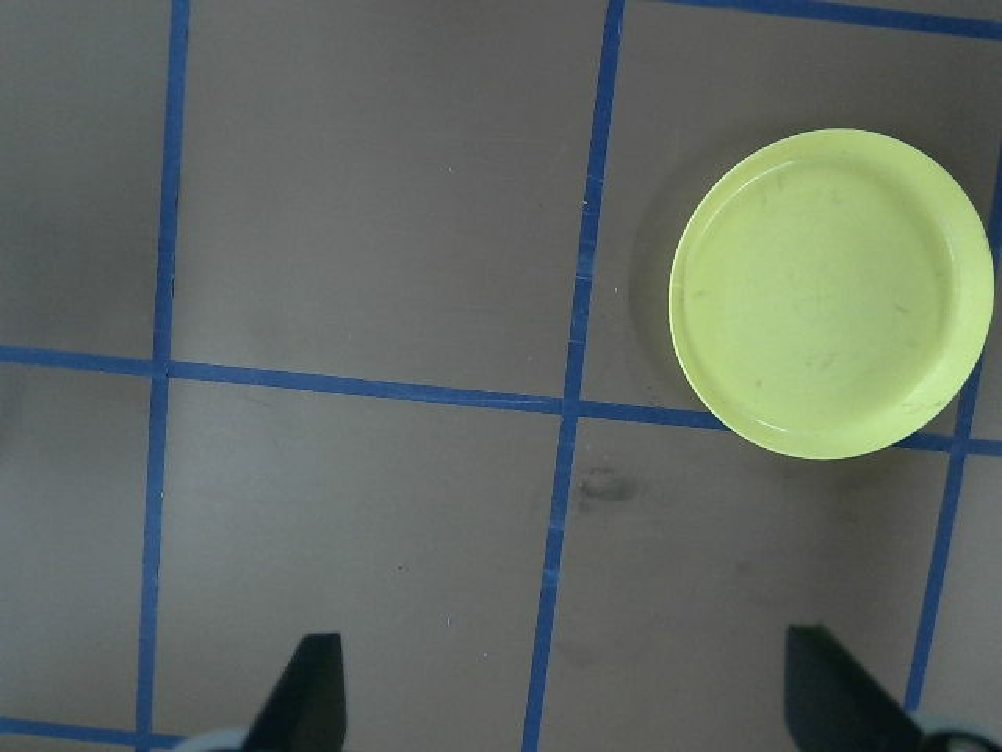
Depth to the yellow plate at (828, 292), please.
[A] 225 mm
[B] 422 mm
B
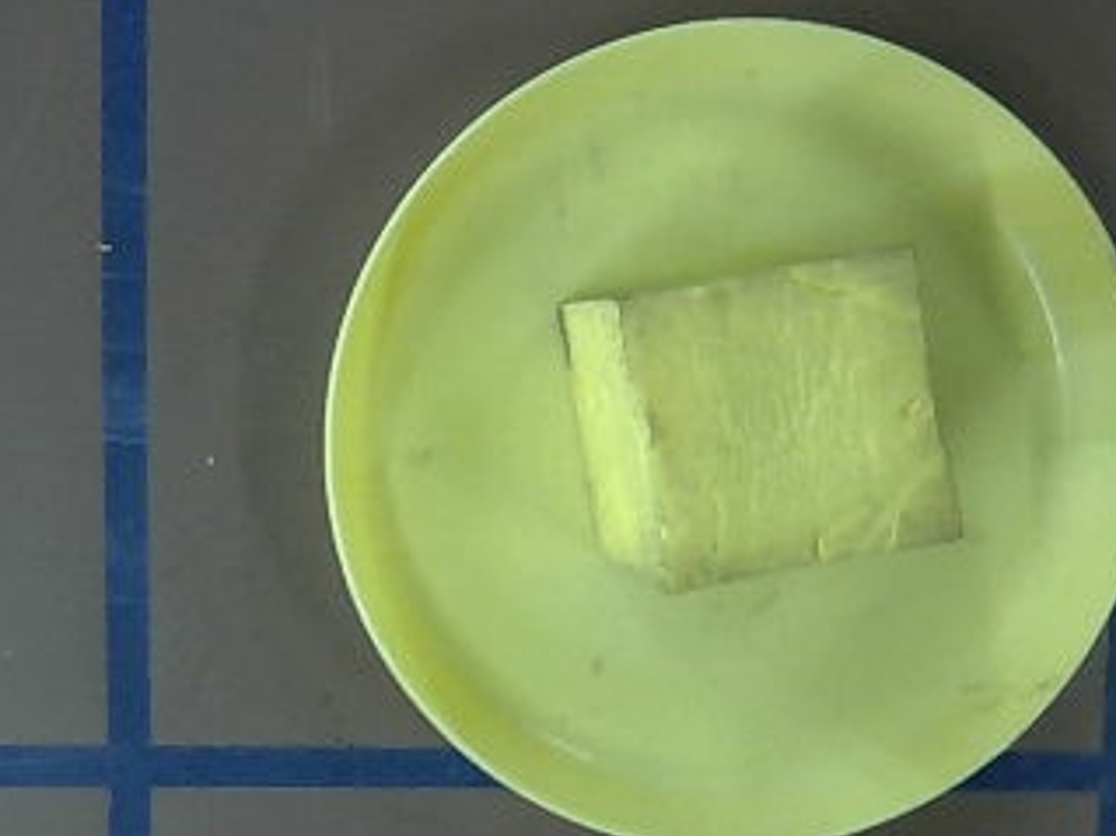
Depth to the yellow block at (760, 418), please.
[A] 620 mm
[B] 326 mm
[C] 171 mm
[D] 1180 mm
B
